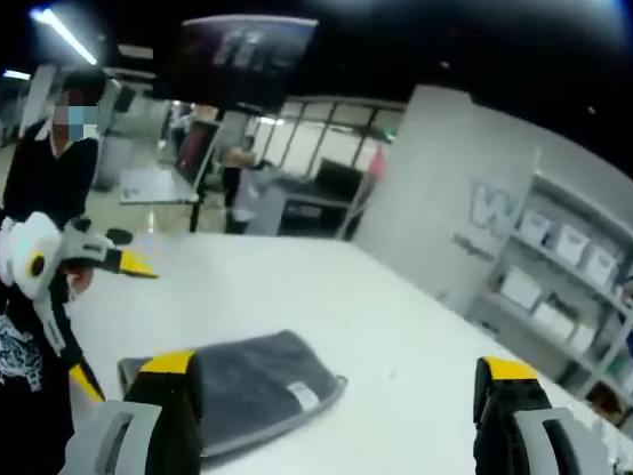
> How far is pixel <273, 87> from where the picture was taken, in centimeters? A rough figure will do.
Approximately 59 cm.
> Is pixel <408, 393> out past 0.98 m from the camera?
nope
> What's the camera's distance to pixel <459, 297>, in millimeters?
Pixel <459, 297> sits about 2230 mm away.
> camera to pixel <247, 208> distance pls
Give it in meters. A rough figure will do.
The camera is 2.68 m from pixel <247, 208>.
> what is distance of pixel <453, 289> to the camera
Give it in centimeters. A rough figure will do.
Around 229 cm.
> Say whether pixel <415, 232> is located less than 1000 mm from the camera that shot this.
nope
